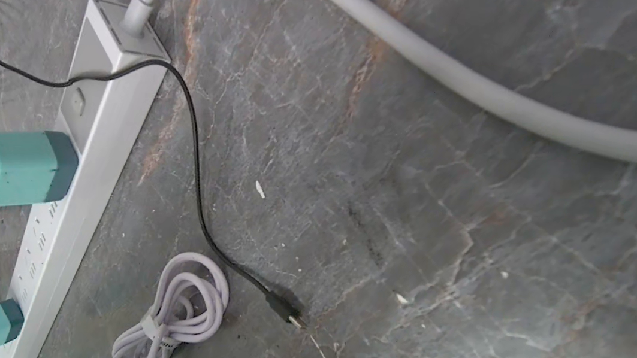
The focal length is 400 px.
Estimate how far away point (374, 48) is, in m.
0.165
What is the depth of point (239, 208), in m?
0.224
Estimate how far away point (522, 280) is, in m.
0.139
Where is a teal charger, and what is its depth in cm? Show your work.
Position in the image: (25, 163)
Opposite edges: (26, 132), (28, 204)
Span in pixels = sqrt((28 - 26)^2 + (204 - 132)^2) = 72 px
Physical span: about 4.5 cm
Depth = focal length * physical span / span in pixels = 400 * 4.5 / 72 = 25.0 cm
